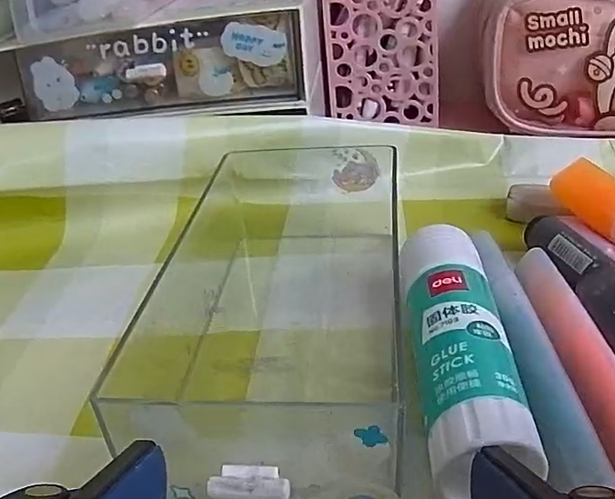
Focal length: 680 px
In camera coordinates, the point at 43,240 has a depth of 319 millimeters.
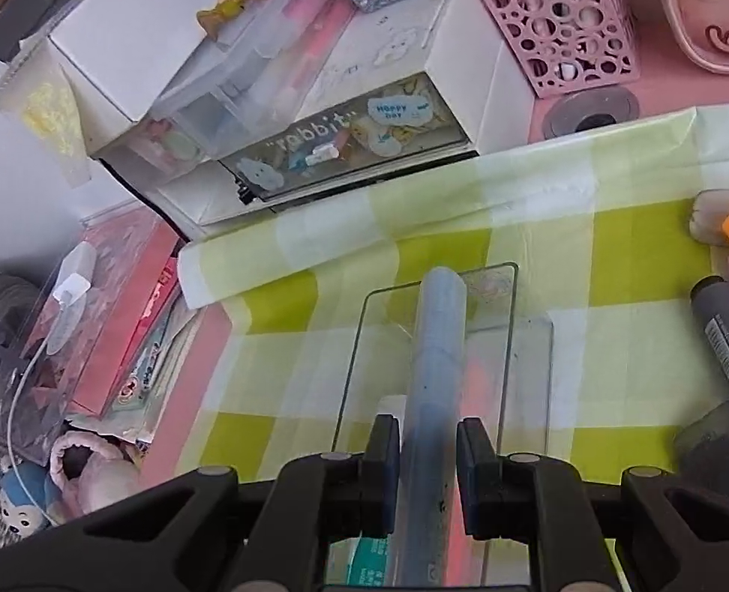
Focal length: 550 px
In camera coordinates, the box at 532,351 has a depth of 228 millimeters.
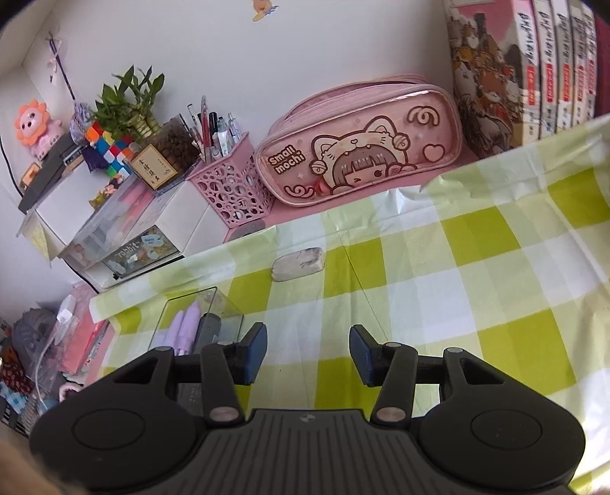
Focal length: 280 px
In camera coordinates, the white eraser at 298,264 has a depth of 256 millimeters.
